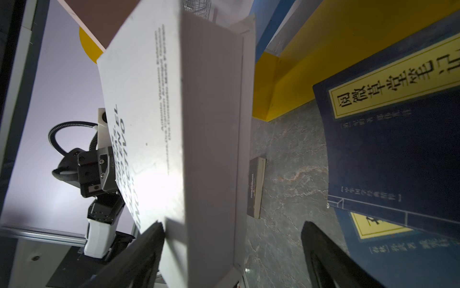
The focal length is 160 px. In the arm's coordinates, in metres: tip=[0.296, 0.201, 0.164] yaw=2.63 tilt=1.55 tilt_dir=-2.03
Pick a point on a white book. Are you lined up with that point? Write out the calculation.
White book: at (176, 64)
Spot straight below the gripper: (402, 263)
Error right in the picture ≈ 0.073 m (measured parallel to the ground, though from here the point appears left of the landing spot)
Error up in the picture ≈ 0.010 m
Picture right, in the arm's axes = (cos(yaw), sin(yaw)) = (cos(2.63), sin(2.63)) = (-0.872, 0.490)
Picture up, in the arm's axes = (-sin(yaw), cos(yaw)) = (-0.490, -0.872)
Move = error right * picture right + error up * picture up = 0.073 * (-0.872, 0.490) + 0.010 * (-0.490, -0.872) = (-0.069, 0.027) m
Target = tip + move = (0.296, 0.201) + (-0.069, 0.027) = (0.227, 0.228) m
Length of the move = sqrt((-0.069)^2 + 0.027^2) = 0.074 m
Lined up (within 0.02 m)? 0.074 >= 0.02, so no
